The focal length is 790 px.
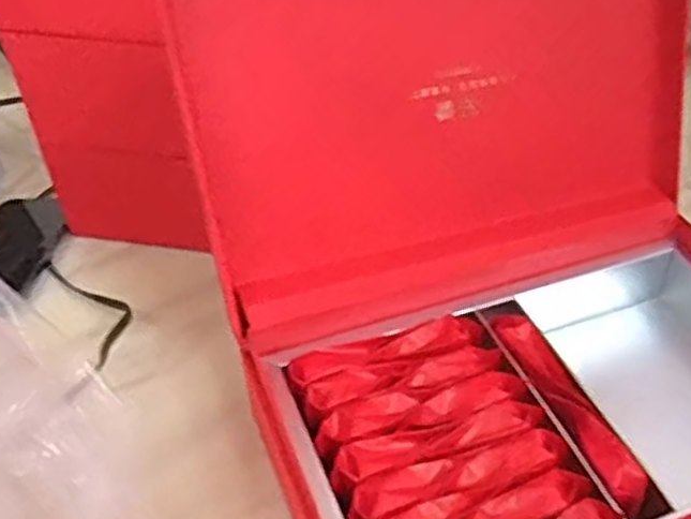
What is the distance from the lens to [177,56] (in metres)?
0.471

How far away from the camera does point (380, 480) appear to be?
0.445m

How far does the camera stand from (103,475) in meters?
0.439

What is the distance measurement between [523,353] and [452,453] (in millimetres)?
97

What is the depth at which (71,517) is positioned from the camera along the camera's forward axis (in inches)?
16.74

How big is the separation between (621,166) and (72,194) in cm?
45.5

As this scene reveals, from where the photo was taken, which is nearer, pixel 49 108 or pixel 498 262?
pixel 498 262

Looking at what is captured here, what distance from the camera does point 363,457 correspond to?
45.9 centimetres

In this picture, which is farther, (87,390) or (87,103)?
(87,103)

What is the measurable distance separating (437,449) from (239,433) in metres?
0.160

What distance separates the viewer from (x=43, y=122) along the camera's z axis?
667mm

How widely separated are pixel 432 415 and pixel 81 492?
0.201m

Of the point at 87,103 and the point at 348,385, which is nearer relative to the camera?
the point at 348,385

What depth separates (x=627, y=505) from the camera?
0.427 meters

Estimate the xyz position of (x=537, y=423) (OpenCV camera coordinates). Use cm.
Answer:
(11.9, 10.2, 47.4)

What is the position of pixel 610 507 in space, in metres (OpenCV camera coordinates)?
(0.148, 0.139, 0.420)

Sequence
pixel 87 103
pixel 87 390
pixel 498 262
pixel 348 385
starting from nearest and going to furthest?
pixel 87 390 < pixel 348 385 < pixel 498 262 < pixel 87 103

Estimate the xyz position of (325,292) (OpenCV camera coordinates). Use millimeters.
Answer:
(-12, 24, 555)

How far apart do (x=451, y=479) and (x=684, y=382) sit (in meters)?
0.271

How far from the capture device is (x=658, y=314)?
2.064ft

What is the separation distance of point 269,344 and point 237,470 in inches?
3.54

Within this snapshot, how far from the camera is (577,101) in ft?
1.968

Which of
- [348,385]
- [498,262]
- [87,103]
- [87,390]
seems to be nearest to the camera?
[87,390]
